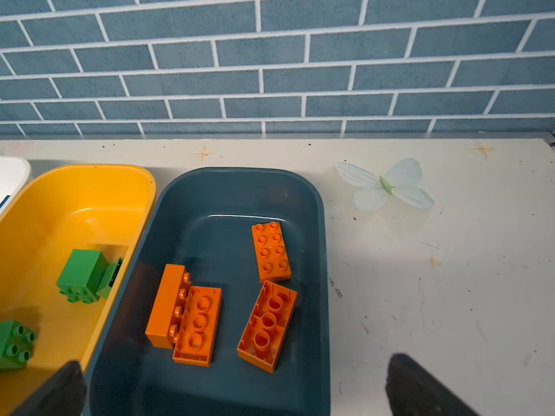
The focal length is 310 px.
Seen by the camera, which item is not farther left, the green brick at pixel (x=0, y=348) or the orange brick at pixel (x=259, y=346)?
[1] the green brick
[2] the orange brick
2
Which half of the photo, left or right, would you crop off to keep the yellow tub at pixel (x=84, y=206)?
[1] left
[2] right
2
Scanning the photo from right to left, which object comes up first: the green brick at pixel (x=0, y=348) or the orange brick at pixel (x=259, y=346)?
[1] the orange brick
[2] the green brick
1
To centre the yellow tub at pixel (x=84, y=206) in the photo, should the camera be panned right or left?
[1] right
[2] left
2
